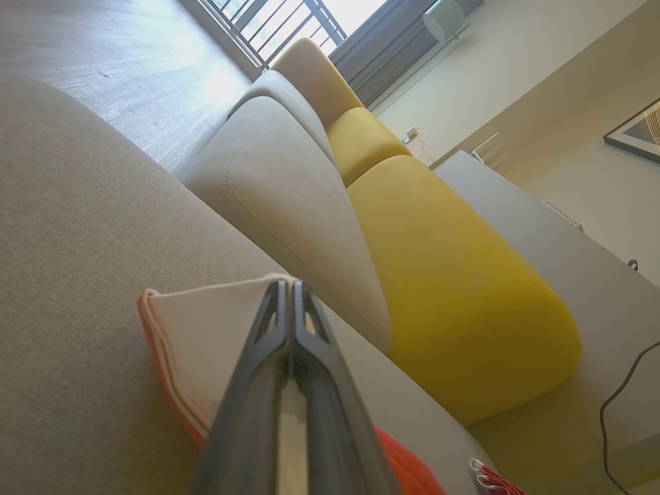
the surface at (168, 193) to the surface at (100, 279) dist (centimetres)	15.8
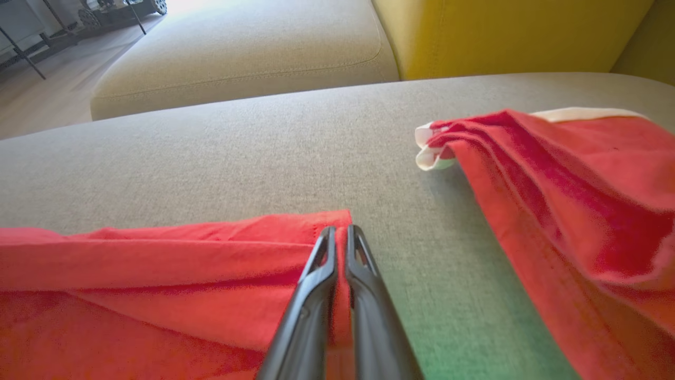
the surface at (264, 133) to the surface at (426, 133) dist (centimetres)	12.7
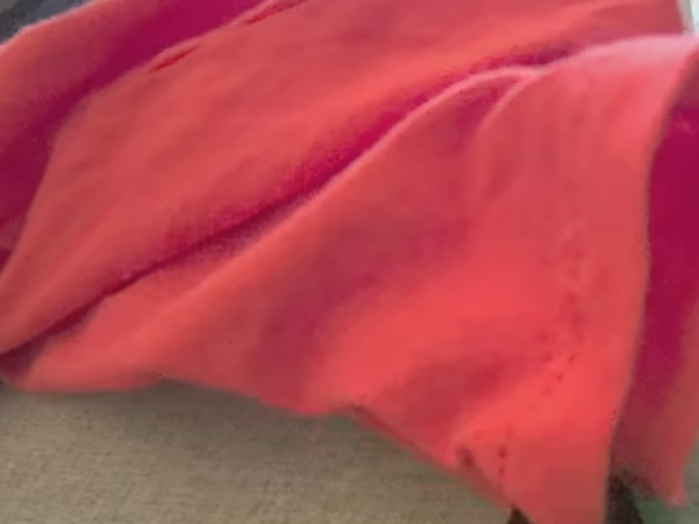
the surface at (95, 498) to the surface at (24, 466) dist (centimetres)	2.6
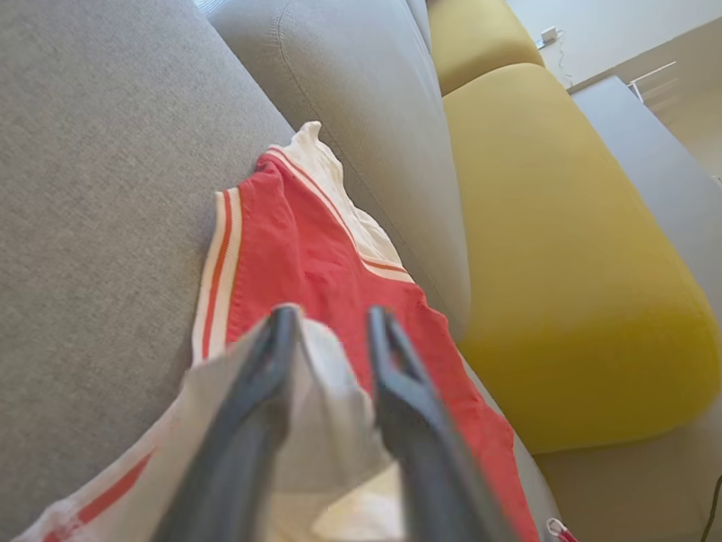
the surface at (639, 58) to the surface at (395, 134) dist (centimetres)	143.5
